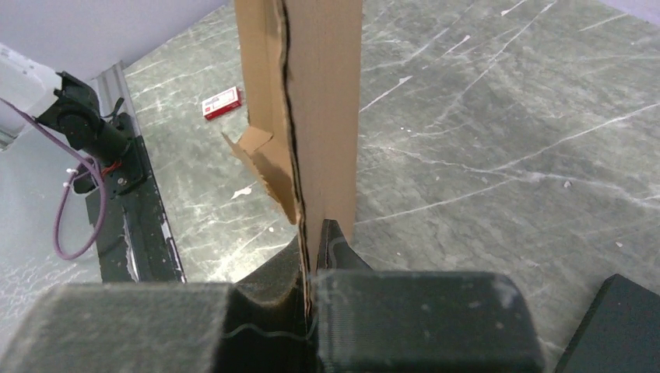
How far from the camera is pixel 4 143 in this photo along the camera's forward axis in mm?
741

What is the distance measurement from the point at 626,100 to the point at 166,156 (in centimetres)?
66.9

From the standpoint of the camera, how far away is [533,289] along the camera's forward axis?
33.5cm

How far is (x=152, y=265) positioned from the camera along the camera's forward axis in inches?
18.86

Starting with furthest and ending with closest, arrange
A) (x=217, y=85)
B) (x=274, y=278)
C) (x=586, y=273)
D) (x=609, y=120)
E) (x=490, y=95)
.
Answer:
1. (x=217, y=85)
2. (x=490, y=95)
3. (x=609, y=120)
4. (x=586, y=273)
5. (x=274, y=278)

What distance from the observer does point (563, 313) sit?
1.048 ft

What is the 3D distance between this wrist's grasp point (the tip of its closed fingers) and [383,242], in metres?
0.265

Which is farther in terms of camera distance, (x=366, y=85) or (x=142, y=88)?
(x=142, y=88)

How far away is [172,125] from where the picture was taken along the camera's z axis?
61.9 cm

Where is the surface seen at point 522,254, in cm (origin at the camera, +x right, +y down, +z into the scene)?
(19.7, 7.3, 35.4)

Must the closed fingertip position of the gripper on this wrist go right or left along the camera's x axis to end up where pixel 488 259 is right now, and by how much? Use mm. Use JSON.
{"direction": "right", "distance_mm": 169}

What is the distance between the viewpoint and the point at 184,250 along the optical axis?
47.8cm

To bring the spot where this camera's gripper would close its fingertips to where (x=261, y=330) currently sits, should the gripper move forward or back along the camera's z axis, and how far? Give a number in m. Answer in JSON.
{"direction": "back", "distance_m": 0.103}

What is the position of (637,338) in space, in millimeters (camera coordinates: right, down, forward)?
(251, 128, 278)

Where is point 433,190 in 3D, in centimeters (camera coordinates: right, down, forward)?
(11.9, 0.7, 41.5)

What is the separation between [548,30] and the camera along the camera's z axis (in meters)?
0.482

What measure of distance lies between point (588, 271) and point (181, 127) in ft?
2.053

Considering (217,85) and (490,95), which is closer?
(490,95)

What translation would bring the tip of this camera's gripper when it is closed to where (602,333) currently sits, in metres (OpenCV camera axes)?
(0.233, 0.108, 0.136)

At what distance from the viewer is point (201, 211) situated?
1.647 ft

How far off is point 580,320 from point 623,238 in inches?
3.80

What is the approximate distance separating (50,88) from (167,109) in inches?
7.72

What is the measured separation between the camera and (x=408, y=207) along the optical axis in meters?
0.414

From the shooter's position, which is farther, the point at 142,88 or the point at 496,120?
the point at 142,88

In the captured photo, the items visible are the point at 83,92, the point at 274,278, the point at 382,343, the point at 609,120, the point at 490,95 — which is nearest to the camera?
the point at 382,343

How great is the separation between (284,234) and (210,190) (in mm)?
155

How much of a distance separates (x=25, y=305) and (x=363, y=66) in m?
0.643
